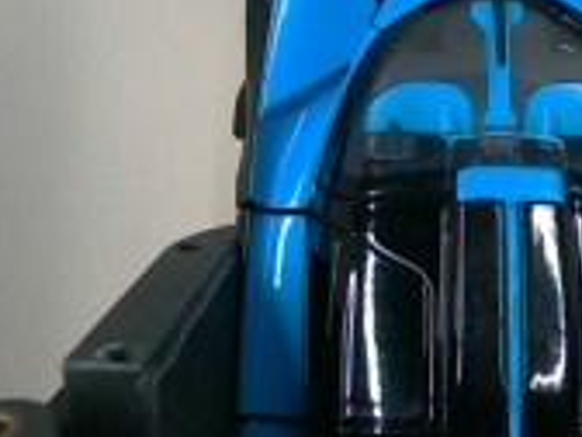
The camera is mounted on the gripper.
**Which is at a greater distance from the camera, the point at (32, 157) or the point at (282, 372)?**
The point at (32, 157)

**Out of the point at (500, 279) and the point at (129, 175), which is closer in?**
The point at (500, 279)

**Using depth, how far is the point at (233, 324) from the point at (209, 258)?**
8 millimetres

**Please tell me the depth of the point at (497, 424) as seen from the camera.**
75 millimetres

